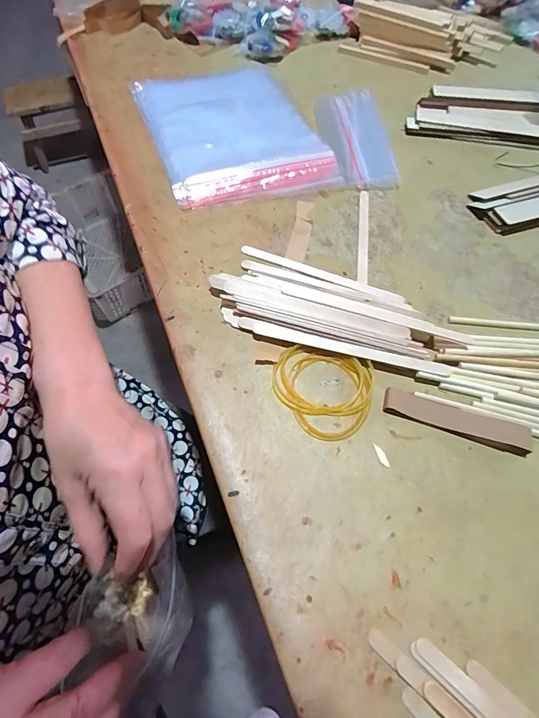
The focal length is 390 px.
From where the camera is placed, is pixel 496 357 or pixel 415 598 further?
pixel 496 357

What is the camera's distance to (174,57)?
54.8 cm

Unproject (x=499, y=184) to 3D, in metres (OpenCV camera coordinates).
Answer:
(0.254, -0.197, 0.439)

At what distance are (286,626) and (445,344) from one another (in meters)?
0.234

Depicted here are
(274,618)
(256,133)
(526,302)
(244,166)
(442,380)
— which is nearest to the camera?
(274,618)

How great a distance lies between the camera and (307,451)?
0.946ft

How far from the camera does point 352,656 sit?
234 mm

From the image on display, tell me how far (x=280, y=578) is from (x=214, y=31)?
0.726 metres

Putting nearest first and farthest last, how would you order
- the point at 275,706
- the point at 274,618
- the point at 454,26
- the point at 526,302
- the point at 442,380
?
the point at 274,618 < the point at 442,380 < the point at 526,302 < the point at 454,26 < the point at 275,706

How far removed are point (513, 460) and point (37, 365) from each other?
1.162 feet

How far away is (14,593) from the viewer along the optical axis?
268 millimetres

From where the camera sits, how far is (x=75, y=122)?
1423 mm

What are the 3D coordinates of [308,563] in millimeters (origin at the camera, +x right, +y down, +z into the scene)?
(23, 126, 253)

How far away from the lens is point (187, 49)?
0.564 m

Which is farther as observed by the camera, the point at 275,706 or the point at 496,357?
the point at 275,706

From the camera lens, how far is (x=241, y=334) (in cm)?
32.9

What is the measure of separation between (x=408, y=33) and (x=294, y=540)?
69.4 centimetres

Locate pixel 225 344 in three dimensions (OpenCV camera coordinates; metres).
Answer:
(-0.037, -0.013, 0.321)

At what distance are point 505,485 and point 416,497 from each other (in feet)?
0.214

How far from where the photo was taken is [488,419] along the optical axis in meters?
0.303

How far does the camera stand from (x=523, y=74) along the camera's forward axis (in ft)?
1.813

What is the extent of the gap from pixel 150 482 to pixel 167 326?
13.0 cm

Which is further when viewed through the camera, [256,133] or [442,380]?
[256,133]
